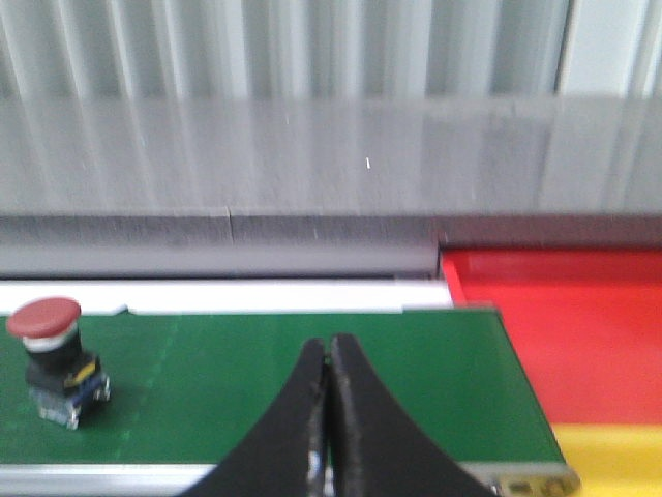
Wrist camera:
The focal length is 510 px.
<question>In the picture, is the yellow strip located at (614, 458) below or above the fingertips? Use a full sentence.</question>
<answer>In the picture, the yellow strip located at (614, 458) is below the fingertips.</answer>
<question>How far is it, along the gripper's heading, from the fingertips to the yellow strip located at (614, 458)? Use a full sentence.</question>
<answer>The gripper's remaining advance to be level with the yellow strip located at (614, 458) is 16.7 cm.</answer>
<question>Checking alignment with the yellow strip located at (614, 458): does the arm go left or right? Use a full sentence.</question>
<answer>The lateral correction needed for the yellow strip located at (614, 458) is to the right.</answer>
